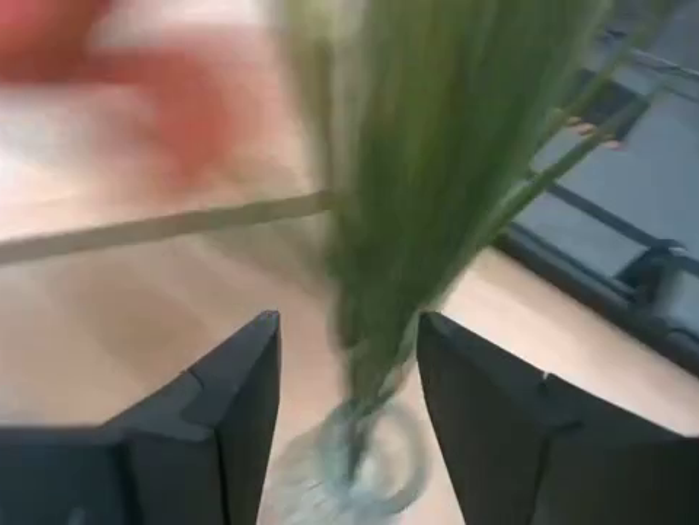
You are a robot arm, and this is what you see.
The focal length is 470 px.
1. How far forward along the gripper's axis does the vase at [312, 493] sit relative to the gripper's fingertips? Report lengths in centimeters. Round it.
10
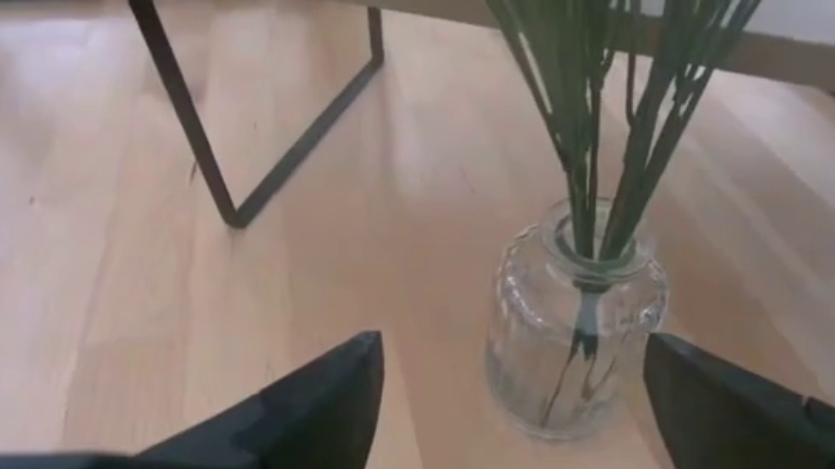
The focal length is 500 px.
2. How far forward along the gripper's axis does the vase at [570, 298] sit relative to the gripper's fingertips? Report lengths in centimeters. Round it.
5
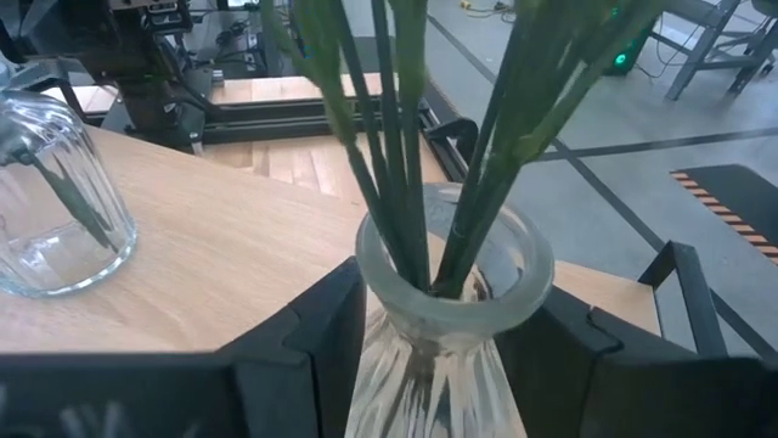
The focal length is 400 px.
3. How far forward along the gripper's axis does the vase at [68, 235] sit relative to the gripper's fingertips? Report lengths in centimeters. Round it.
7
